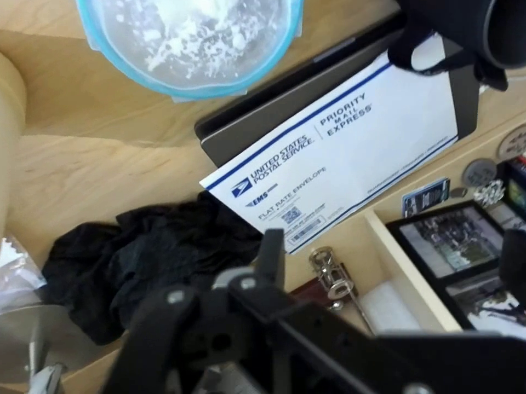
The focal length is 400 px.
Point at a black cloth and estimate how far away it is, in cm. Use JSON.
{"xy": [155, 251], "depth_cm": 44.8}
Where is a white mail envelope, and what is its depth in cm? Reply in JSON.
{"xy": [346, 147], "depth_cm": 50.8}
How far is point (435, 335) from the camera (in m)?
0.098
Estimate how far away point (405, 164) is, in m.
0.597
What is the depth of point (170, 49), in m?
0.308
